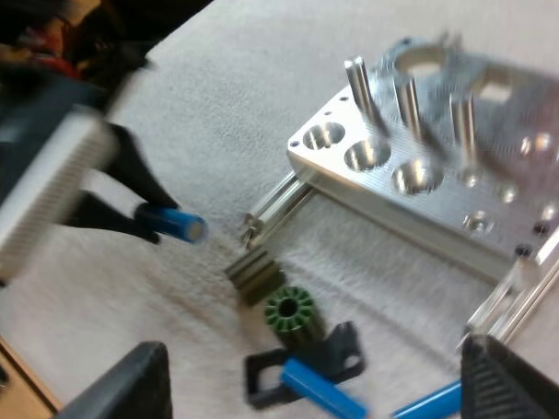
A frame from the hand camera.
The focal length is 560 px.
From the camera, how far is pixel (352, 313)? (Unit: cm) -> about 45 centimeters
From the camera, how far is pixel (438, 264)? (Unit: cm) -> about 46 centimeters
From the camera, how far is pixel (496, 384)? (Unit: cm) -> about 9 centimeters
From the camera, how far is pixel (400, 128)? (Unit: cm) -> about 48 centimeters
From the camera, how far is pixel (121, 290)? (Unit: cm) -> about 54 centimeters
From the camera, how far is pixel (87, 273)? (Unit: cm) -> about 57 centimeters
